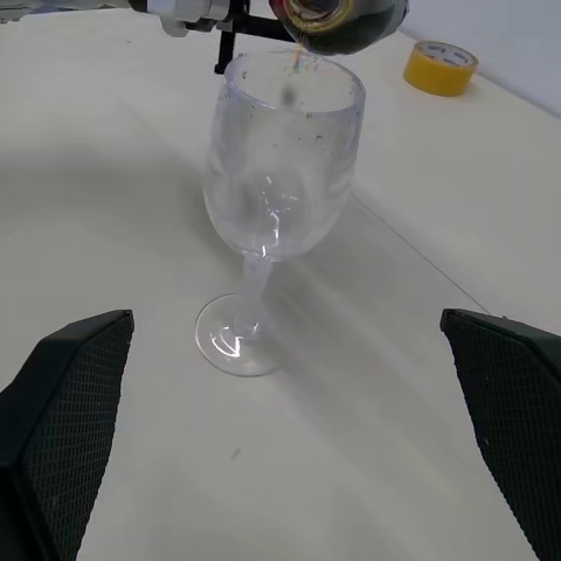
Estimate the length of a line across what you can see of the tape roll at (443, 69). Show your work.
Real span ≈ 8.5 cm
Opposite edges: (411, 57), (468, 80)
Apparent span = √((468 − 411)² + (80 − 57)²) = 61 px
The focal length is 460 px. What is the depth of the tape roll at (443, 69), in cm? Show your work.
Depth = focal length × real span ÷ apparent span = 460 × 8.5 ÷ 61 = 64.1 cm
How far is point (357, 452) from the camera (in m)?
0.271
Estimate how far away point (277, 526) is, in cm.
23.8
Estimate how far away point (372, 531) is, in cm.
24.1
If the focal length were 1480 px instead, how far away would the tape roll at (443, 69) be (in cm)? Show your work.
Depth = focal length × real span ÷ apparent span = 1480 × 8.5 ÷ 61 = 206.2 cm
